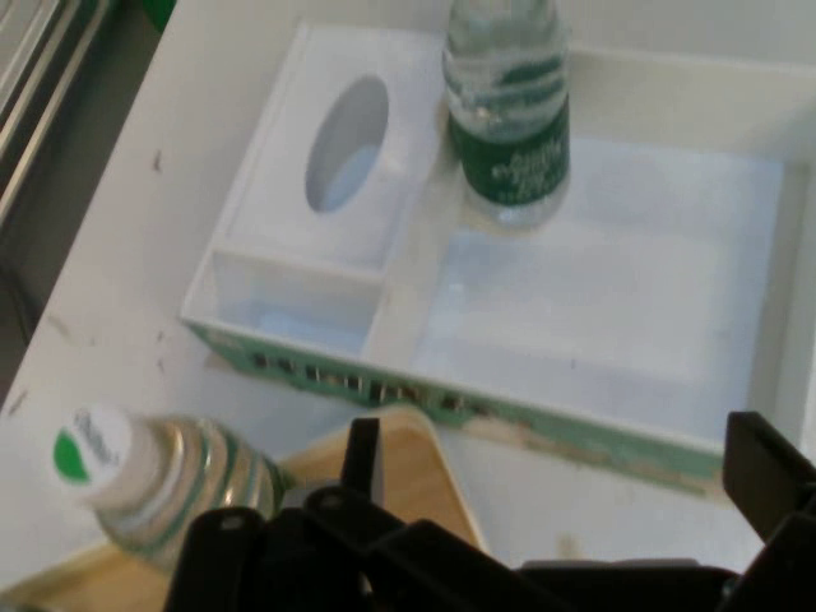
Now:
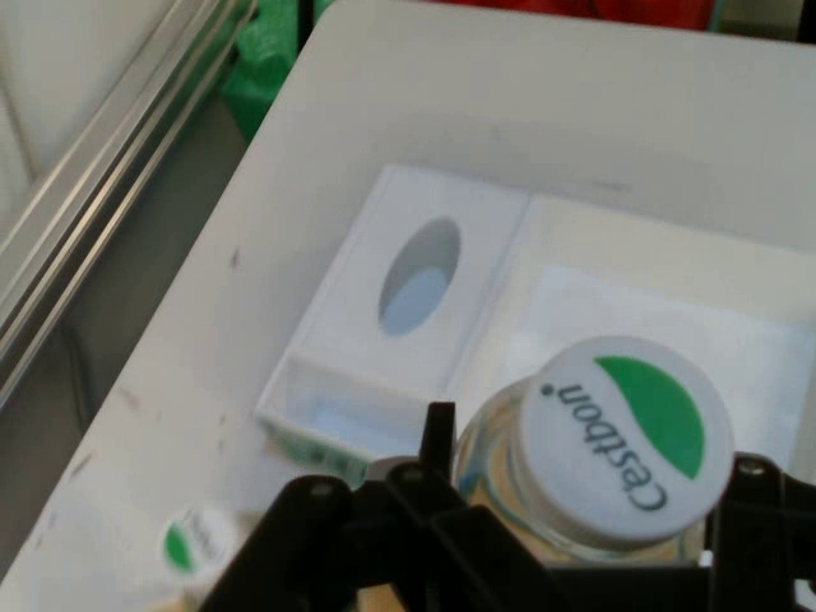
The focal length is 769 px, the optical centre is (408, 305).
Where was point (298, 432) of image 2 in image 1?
[231, 331]
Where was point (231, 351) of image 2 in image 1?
[162, 262]
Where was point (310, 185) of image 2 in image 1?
[228, 73]
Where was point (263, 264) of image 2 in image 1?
[186, 165]
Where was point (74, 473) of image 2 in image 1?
[11, 411]
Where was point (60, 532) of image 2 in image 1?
[3, 473]
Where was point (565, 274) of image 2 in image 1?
hidden
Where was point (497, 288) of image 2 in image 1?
[434, 147]
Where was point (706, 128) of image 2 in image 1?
out of view
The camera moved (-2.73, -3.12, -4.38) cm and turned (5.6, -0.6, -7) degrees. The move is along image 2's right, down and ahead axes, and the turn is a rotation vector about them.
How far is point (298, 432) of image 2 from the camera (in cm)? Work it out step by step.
Same point in image 1: (231, 331)
Lens distortion: small
With the camera's turn undone = (231, 331) rotated by (-5.6, 0.6, 7) degrees = (232, 385)
Parallax in x = 232 - 298 = -66 px
Pixels from centre = 232 - 408 = -176 px
Depth = (focal length × move right - pixels from centre × move ahead) / parallax = (769 × (-2.73) - (-176) × (-4.38)) / (-66) = (-2099.37 - 770.88) / (-66) = -2870.25 / (-66) = 43.5 cm
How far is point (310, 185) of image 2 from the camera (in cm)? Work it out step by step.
Same point in image 1: (228, 73)
Lens distortion: small
With the camera's turn undone = (228, 73) rotated by (-5.6, 0.6, 7) degrees = (265, 134)
Parallax in y = 134 - 185 = -51 px
Pixels from centre = 134 - 305 = -171 px
Depth = (focal length × move down - pixels from centre × move ahead) / parallax = (769 × (-3.12) - (-171) × (-4.38)) / (-51) = (-2399.28 - 748.98) / (-51) = -3148.26 / (-51) = 61.7 cm
